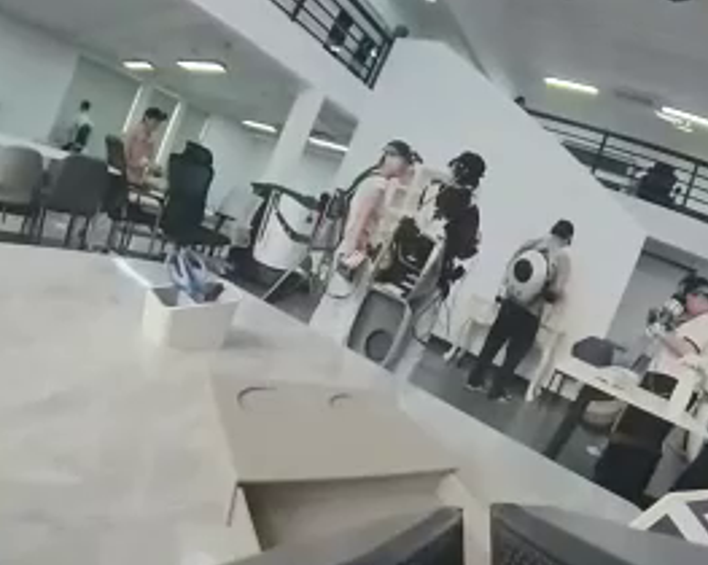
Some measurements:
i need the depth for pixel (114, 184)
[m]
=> 3.05 meters
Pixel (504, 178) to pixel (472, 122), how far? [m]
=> 0.82 meters
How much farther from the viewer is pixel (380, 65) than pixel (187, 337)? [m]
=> 4.85 meters
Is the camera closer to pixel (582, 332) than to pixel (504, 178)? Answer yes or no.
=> Yes
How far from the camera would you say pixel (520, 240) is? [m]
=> 3.92 meters
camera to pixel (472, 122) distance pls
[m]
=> 4.32 meters
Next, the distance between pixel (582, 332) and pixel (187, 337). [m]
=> 3.83 meters
